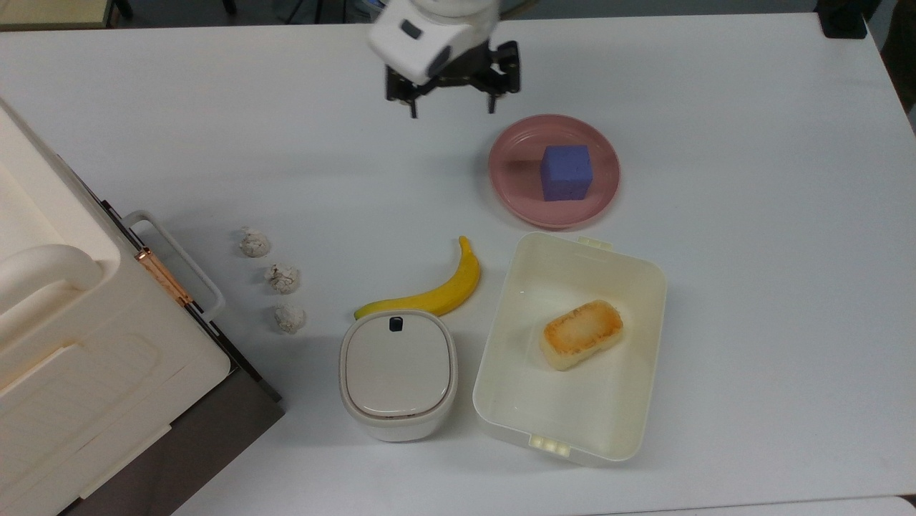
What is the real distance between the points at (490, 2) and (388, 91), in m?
0.188
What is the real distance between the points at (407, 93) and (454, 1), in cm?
18.8
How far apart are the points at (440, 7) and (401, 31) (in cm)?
4.3
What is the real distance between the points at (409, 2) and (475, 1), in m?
0.063
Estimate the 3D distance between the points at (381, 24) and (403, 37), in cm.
2.5
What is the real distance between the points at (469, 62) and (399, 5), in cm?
9.5
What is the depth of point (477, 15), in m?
0.555
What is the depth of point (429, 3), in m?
0.541
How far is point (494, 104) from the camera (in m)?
0.754
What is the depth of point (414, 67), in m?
0.559
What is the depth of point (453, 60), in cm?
61.9
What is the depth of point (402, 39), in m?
0.561
